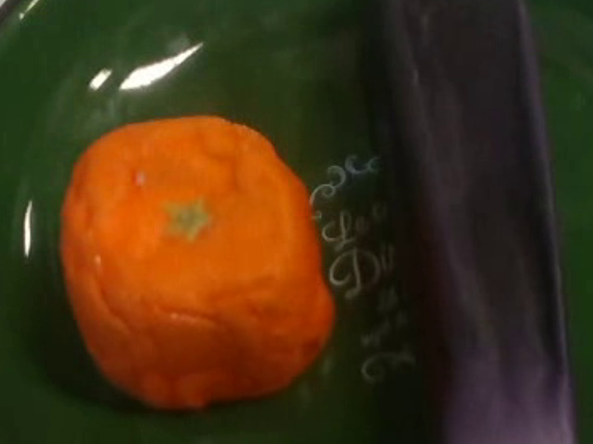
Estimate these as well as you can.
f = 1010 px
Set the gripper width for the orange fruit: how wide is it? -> Around 5.5 centimetres
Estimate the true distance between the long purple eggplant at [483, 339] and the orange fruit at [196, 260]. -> Around 6.2 centimetres
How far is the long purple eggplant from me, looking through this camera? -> Around 21.4 centimetres
